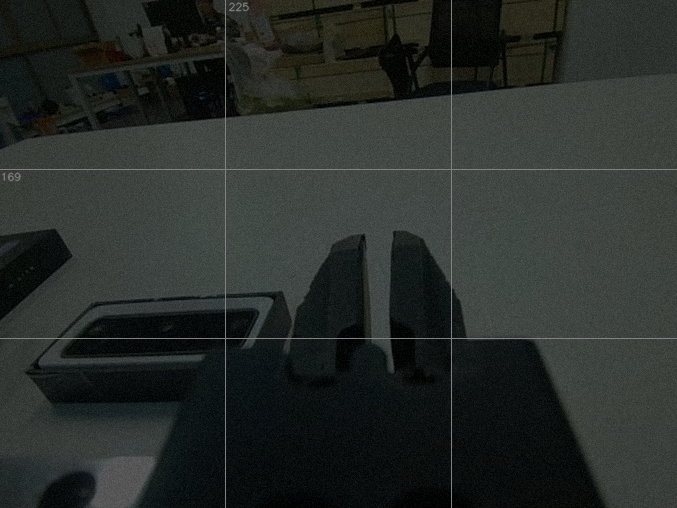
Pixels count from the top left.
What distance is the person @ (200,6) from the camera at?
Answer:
about 10.8 ft
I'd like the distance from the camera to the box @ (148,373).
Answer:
about 0.6 ft
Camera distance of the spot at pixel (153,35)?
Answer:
about 10.6 ft
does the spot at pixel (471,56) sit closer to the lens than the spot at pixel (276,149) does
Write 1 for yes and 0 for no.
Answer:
0
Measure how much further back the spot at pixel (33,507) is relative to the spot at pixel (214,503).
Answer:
about 0.3 ft
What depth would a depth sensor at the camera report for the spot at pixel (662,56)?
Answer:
about 6.2 ft
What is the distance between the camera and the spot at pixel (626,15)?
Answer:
about 6.3 ft
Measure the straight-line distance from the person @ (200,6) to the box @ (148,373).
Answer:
about 12.8 ft
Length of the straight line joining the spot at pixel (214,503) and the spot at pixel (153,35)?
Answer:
about 12.9 ft
